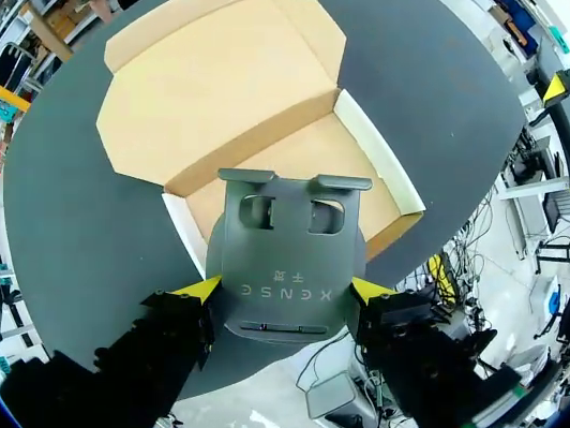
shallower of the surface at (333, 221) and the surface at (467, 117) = surface at (333, 221)
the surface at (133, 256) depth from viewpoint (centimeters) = 22
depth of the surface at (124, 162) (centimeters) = 16
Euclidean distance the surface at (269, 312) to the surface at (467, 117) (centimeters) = 35
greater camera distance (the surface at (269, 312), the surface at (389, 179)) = surface at (389, 179)
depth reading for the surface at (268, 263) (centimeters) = 9
